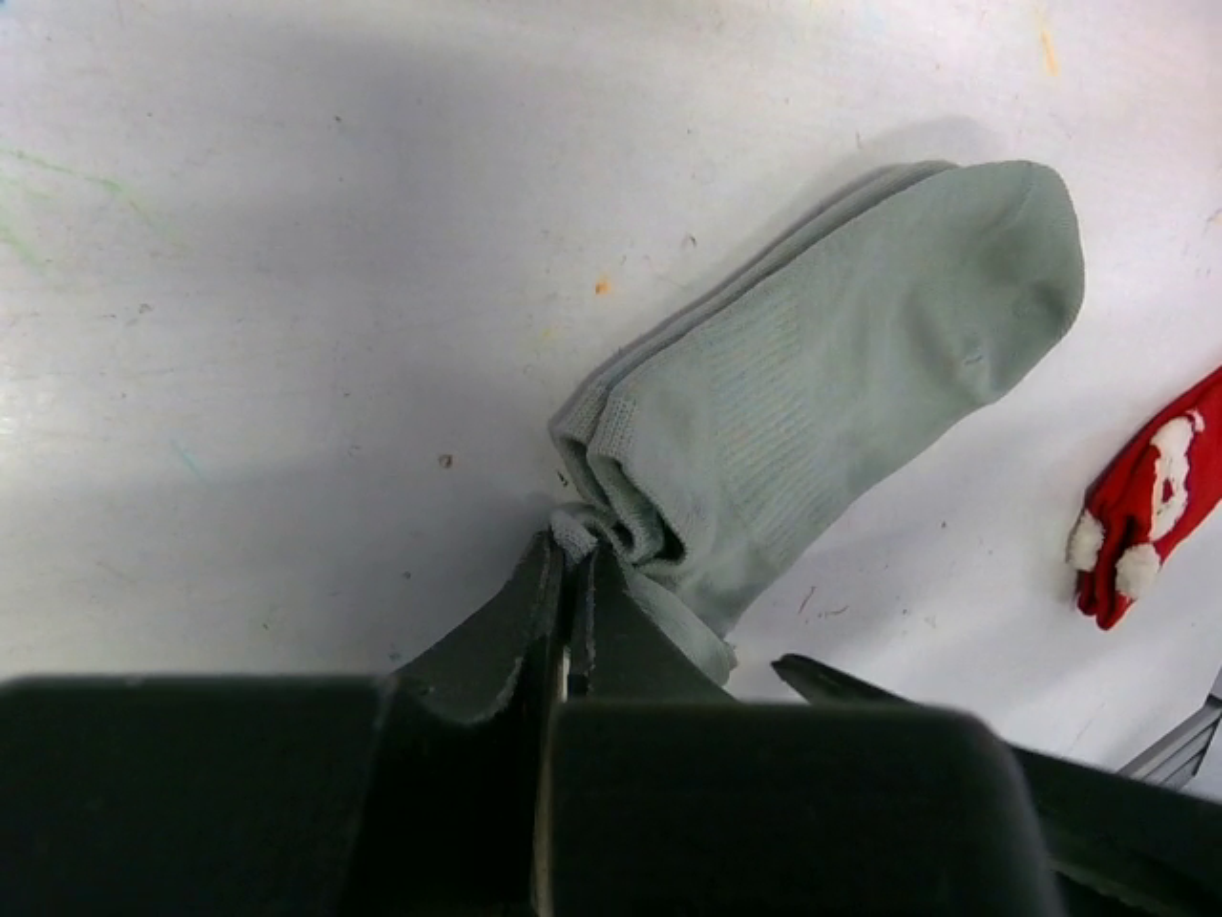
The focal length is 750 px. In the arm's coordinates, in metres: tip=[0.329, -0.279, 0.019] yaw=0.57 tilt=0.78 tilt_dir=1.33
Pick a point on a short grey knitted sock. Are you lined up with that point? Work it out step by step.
Short grey knitted sock: at (842, 358)
Spot straight below the gripper: (556, 535)
Offset right in the image ~ 0.071 m
Offset up in the image ~ 0.031 m
Image right, in the arm's axes = (cos(yaw), sin(yaw)) = (cos(0.57), sin(0.57)) = (0.842, 0.540)
Image up, in the arm's axes = (-sin(yaw), cos(yaw)) = (-0.540, 0.842)
Move = offset right * image right + offset up * image up = 0.071 * (0.842, 0.540) + 0.031 * (-0.540, 0.842) = (0.043, 0.064) m
Target = tip + move = (0.329, -0.279) + (0.043, 0.064) = (0.372, -0.215) m
Distance to move = sqrt(0.043**2 + 0.064**2) = 0.077 m
Lined up (within 0.02 m)? 0.077 >= 0.02, so no
